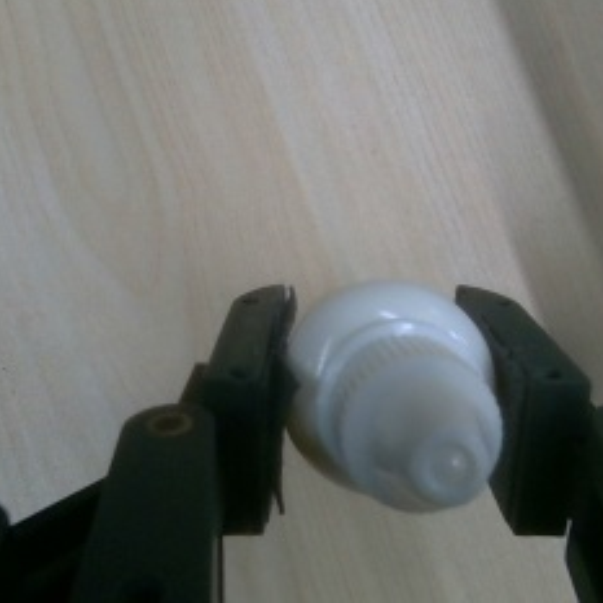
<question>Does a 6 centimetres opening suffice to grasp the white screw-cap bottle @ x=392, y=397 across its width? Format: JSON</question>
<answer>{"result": true}</answer>
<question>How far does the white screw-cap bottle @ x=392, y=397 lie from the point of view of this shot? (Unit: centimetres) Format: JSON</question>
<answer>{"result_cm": 7.2}</answer>
